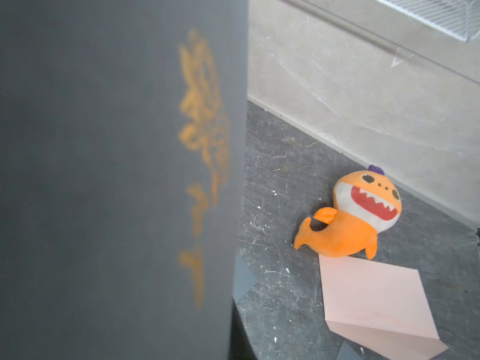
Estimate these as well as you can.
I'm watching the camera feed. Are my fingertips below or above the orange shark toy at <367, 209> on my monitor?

below

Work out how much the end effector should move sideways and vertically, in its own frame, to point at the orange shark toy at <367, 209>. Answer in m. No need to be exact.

right 0.27 m; down 0.12 m

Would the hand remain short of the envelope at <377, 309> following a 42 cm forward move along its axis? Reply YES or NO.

NO

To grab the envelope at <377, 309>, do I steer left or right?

right

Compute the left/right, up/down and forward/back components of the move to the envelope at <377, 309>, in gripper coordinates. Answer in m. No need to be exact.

right 0.29 m; down 0.28 m; forward 0.17 m

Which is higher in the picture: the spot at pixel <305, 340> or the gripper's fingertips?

the gripper's fingertips

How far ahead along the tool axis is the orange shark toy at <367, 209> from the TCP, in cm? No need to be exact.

about 25 cm

